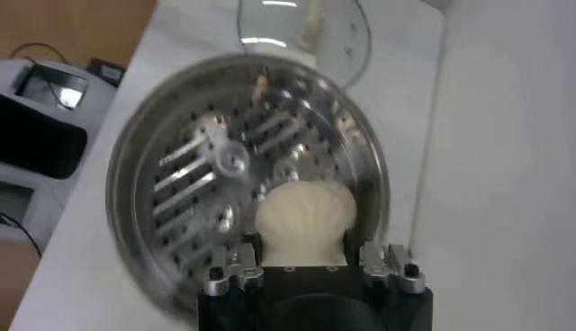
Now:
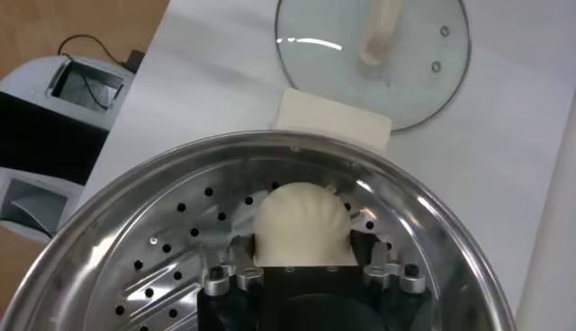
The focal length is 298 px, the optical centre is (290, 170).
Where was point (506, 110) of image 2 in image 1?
[396, 79]
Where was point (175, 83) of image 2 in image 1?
[165, 60]
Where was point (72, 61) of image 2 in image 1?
[35, 64]
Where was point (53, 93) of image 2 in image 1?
[16, 93]
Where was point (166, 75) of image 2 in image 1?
[157, 54]
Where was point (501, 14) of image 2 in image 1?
[387, 19]
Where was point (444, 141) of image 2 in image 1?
[358, 99]
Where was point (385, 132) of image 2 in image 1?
[312, 61]
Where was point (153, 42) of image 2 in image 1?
[145, 31]
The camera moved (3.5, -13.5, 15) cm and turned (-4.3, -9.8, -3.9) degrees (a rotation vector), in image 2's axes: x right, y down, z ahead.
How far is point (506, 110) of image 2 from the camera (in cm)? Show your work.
In image 1: (396, 79)
Lens distortion: small
With the camera's turn undone = (396, 79) rotated by (4.3, 9.8, 3.9) degrees = (469, 55)
Shift in y = 55 - 110 = -55 px
Pixels from centre = 55 - 170 = -115 px
Depth = (focal length × move down - pixels from centre × move ahead) / shift = (298 × (-13.5) - (-115) × 15) / (-55) = (-4023 - (-1725)) / (-55) = -2298 / (-55) = 41.8 cm
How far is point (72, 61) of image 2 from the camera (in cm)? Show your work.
In image 1: (35, 64)
Lens distortion: small
With the camera's turn undone = (35, 64) rotated by (4.3, 9.8, 3.9) degrees = (114, 38)
Shift in x = 114 - 72 = 42 px
Pixels from centre = 114 - 290 = -176 px
Depth = (focal length × move right - pixels from centre × move ahead) / shift = (298 × 3.5 - (-176) × 15) / 42 = (1043 - (-2640)) / 42 = 3683 / 42 = 87.7 cm
